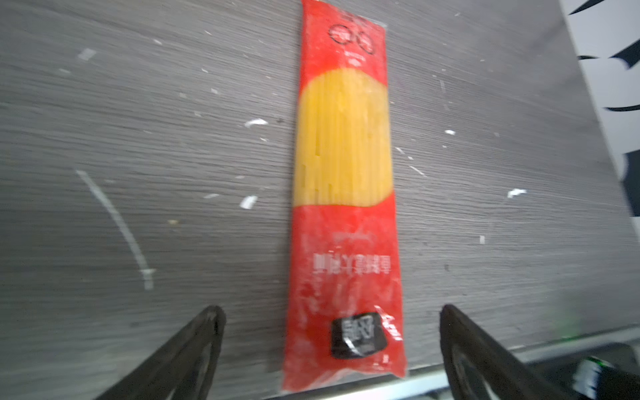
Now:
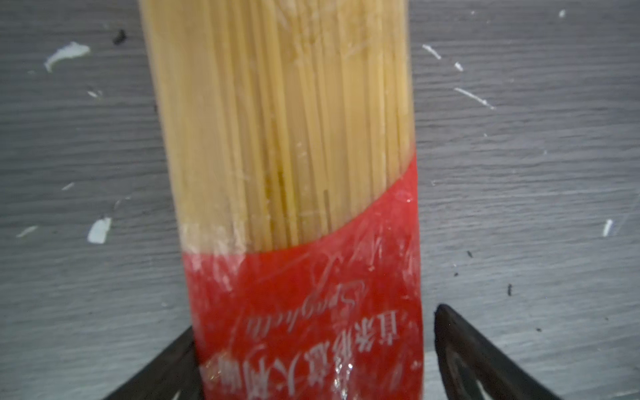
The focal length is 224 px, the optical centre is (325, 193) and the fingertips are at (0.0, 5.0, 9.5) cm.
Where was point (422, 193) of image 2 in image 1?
[400, 208]
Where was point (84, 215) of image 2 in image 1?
[243, 192]
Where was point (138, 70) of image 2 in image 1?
[284, 134]
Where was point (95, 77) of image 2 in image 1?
[266, 133]
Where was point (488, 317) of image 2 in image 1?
[439, 283]
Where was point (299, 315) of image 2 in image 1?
[353, 236]
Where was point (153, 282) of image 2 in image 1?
[269, 235]
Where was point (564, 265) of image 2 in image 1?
[468, 257]
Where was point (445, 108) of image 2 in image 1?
[406, 173]
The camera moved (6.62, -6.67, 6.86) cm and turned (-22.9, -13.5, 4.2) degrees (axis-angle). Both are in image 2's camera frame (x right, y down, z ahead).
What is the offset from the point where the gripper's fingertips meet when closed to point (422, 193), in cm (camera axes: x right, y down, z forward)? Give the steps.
Match in image 1: (400, 208)
Lens distortion: small
Corrected for the turn = (400, 208) rotated by (22.9, 13.5, -4.2) degrees = (471, 102)
Shift in y = 102 - 193 = -91 px
Pixels from centre = 102 - 193 = -91 px
Depth = (focal length * move down - pixels from centre * move ahead) / shift = (224 * (-6.67) - (-91) * 6.86) / (-91) = (-1494.08 - (-624.26)) / (-91) = -869.82 / (-91) = 9.6 cm
Right of the camera = (x - centre x) * depth / focal length = (422 - 325) * 9.6 / 224 = 4.2 cm
Down from the camera = (y - centre y) * depth / focal length = (193 - 193) * 9.6 / 224 = 0.0 cm
Offset = (right, down, depth) - fingertips = (4.2, 0.0, 9.6) - (0.0, 5.0, 9.5) = (4.2, -5.0, 0.1) cm
Between the fingers? no
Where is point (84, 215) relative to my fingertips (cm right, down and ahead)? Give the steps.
Match in image 1: (243, 192)
Lens distortion: small
Corrected for the turn = (243, 192) rotated by (22.9, 13.5, -4.2) degrees = (292, 104)
Shift in x = 292 - 84 = 208 px
Pixels from centre = 292 - 325 = -33 px
Depth = (focal length * move right - pixels from centre * move ahead) / shift = (224 * 6.62 - (-33) * 6.86) / 208 = (1482.88 - (-226.38)) / 208 = 1709.26 / 208 = 8.2 cm
Right of the camera = (x - centre x) * depth / focal length = (84 - 325) * 8.2 / 224 = -8.8 cm
Down from the camera = (y - centre y) * depth / focal length = (215 - 193) * 8.2 / 224 = 0.8 cm
Offset = (right, down, depth) - fingertips = (-8.8, 0.8, 8.2) - (0.0, 5.0, 9.5) = (-8.8, -4.2, -1.3) cm
Between the fingers? no
